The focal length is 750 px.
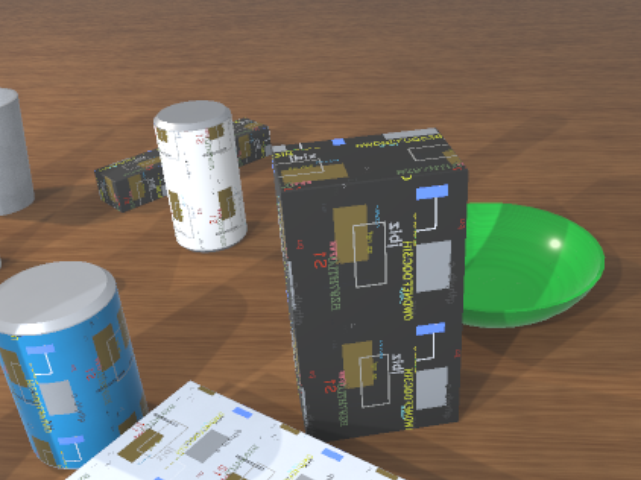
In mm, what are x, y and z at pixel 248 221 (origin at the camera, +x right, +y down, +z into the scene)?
(-70, -18, 731)

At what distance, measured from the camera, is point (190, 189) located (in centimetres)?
64.7

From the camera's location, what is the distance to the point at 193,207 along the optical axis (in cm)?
65.6

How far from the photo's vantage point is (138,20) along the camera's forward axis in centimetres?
151.5

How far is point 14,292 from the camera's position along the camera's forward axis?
0.433m

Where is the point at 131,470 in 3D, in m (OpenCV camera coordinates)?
(-0.105, 0.127, 0.409)

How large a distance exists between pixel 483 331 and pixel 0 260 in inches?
17.28

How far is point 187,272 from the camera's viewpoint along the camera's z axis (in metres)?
0.654

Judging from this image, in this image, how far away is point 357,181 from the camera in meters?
0.379

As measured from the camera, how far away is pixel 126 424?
0.456 metres

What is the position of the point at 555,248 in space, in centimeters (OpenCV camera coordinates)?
(19.1, 0.7, 60.6)

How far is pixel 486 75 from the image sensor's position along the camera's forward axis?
107.5 cm

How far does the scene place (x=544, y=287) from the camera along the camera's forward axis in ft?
1.925
